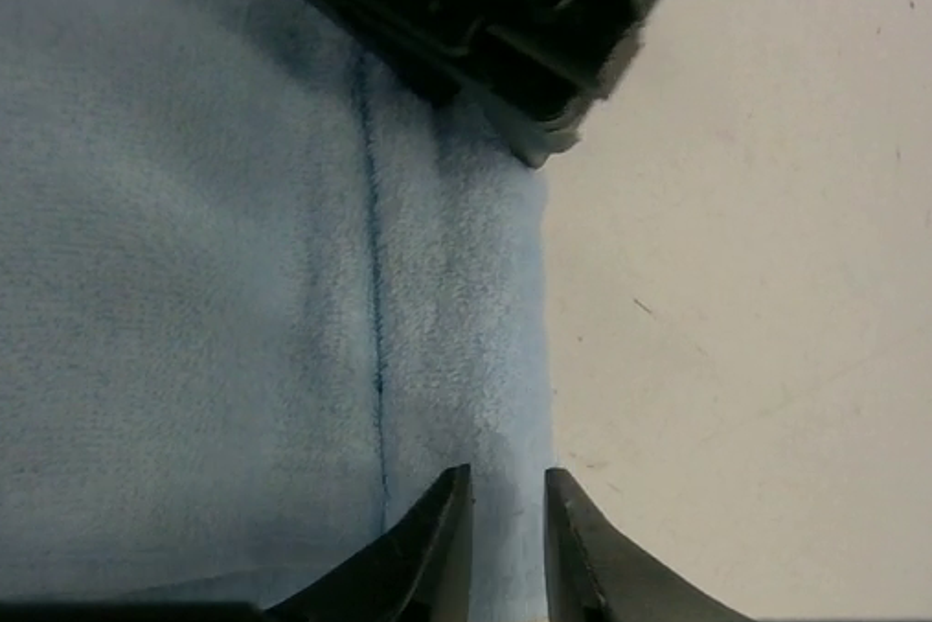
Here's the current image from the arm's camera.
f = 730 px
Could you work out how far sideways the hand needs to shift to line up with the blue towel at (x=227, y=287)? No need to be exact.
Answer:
About 6 centimeters to the left.
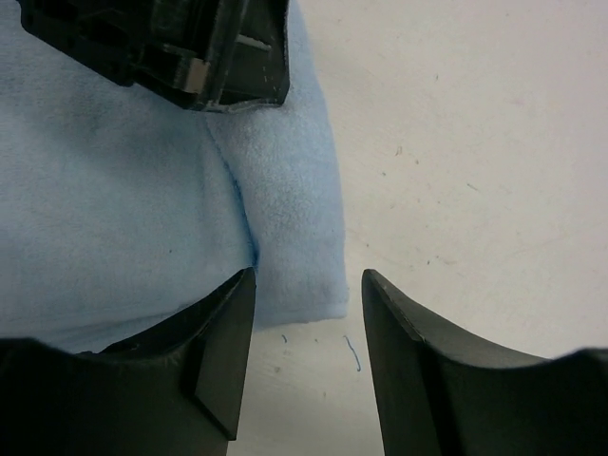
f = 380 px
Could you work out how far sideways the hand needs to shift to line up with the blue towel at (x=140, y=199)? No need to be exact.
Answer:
About 9 centimeters to the left.
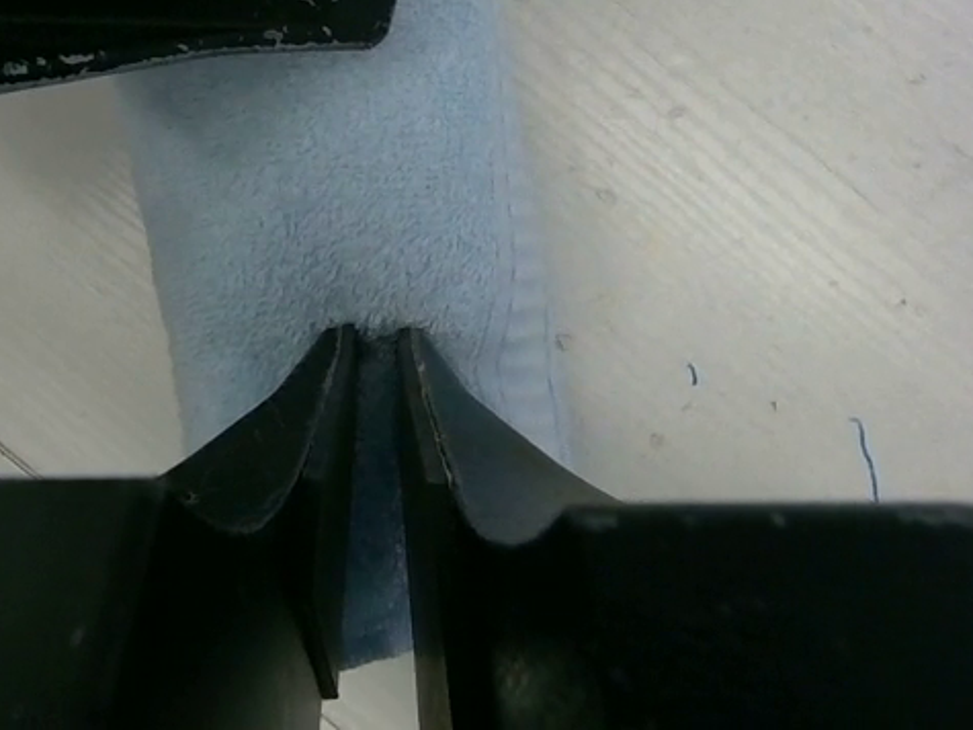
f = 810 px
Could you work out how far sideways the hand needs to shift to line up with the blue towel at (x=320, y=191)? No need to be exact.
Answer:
About 1 centimeter to the left.
